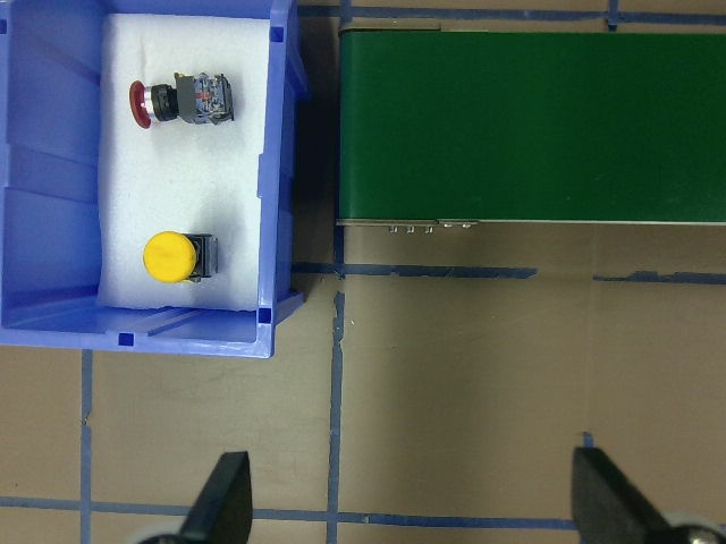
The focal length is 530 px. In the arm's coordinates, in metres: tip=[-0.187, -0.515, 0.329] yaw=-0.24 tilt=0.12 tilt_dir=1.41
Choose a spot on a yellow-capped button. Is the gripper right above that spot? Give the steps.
Yellow-capped button: at (170, 254)
Going straight down, the gripper lands at: (386, 337)
Error right in the image ~ -0.158 m
Error up in the image ~ 0.077 m
Image right, in the arm's axes = (cos(yaw), sin(yaw)) = (cos(-0.24), sin(-0.24)) = (0.971, -0.238)
Image up, in the arm's axes = (-sin(yaw), cos(yaw)) = (0.238, 0.971)
Move = error right * image right + error up * image up = -0.158 * (0.971, -0.238) + 0.077 * (0.238, 0.971) = (-0.135, 0.112) m
New position = tip + move = (-0.187, -0.515) + (-0.135, 0.112) = (-0.322, -0.403) m
Distance to move = sqrt((-0.135)**2 + 0.112**2) = 0.175 m
Lined up (within 0.02 m)? 0.175 >= 0.02, so no
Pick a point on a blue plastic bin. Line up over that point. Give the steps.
Blue plastic bin: at (51, 39)
Going straight down, the gripper lands at: (386, 337)
Error right in the image ~ -0.252 m
Error up in the image ~ 0.243 m
Image right, in the arm's axes = (cos(yaw), sin(yaw)) = (cos(-0.24), sin(-0.24)) = (0.971, -0.238)
Image up, in the arm's axes = (-sin(yaw), cos(yaw)) = (0.238, 0.971)
Move = error right * image right + error up * image up = -0.252 * (0.971, -0.238) + 0.243 * (0.238, 0.971) = (-0.187, 0.296) m
New position = tip + move = (-0.187, -0.515) + (-0.187, 0.296) = (-0.374, -0.219) m
Distance to move = sqrt((-0.187)**2 + 0.296**2) = 0.350 m
Lined up before the move (within 0.02 m)? 0.350 >= 0.02, so no
